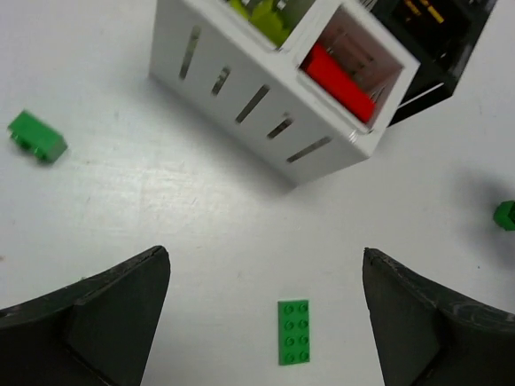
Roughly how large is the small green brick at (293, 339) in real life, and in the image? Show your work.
Physical size: about 6.3 cm
Endpoints: (293, 301), (294, 364)
Size in the image = sqrt((294 - 293)^2 + (364 - 301)^2) = 63 px
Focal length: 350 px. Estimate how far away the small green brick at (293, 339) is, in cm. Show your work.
Distance = focal length * physical size / size in the image = 350 * 6.3 / 63 = 35.0 cm
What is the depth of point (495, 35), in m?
0.568
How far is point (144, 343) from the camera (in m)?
0.122
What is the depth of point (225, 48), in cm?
24.4
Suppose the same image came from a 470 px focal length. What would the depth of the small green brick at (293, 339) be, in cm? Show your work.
Distance = focal length * physical size / size in the image = 470 * 6.3 / 63 = 47.0 cm
